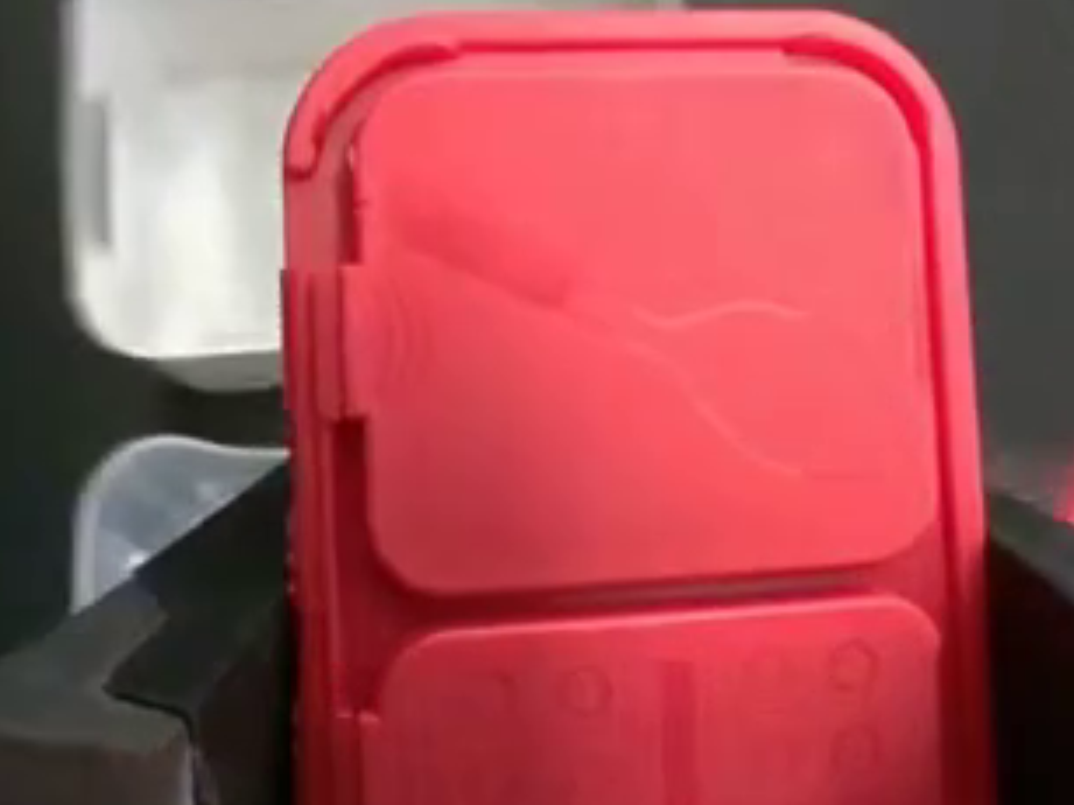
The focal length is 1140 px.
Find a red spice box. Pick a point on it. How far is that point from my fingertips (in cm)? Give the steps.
Where the fingertips would meet: at (616, 482), depth ≈ 10.9 cm
Red spice box: at (638, 460), depth ≈ 7.6 cm
Ahead = object depth − fingertip depth = 7.6 − 10.9 = -3.3 cm
Right of the fingertips ≈ -0.2 cm
Down from the fingertips ≈ -0.7 cm
Distance = √(ahead² + right² + down²) = √((-3.3)² + (-0.2)² + (-0.7)²) = 3.4 cm
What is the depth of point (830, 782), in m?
0.08
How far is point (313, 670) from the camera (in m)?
0.08
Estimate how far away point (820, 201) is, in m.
0.08
